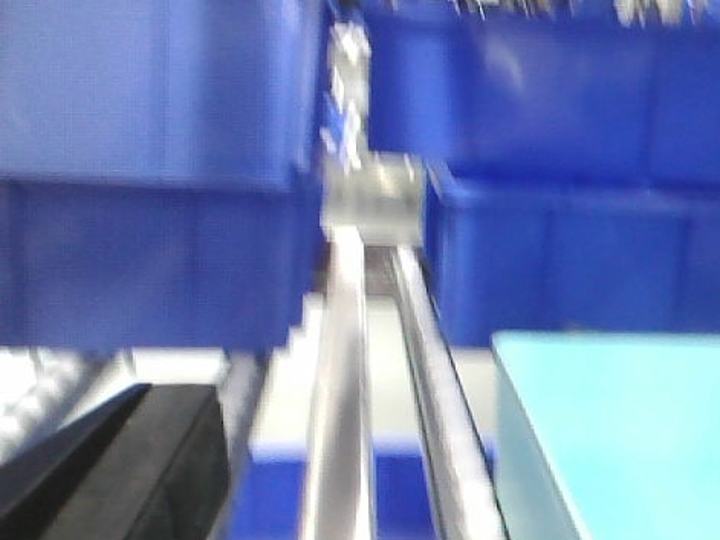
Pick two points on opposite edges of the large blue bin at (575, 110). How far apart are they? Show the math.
Physical size ~ 16.0 cm
Opposite edges: (569, 179), (584, 18)
Size in the image = sqrt((584 - 569)**2 + (179 - 18)**2) = 162 px
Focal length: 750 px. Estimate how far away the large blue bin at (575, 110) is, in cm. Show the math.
Depth = focal length * physical size / size in the image = 750 * 16.0 / 162 = 74.1 cm
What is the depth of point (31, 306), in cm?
65.2
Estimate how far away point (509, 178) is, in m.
0.772
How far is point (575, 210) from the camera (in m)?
0.721
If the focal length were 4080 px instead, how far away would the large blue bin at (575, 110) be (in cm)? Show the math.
Depth = focal length * physical size / size in the image = 4080 * 16.0 / 162 = 403.0 cm
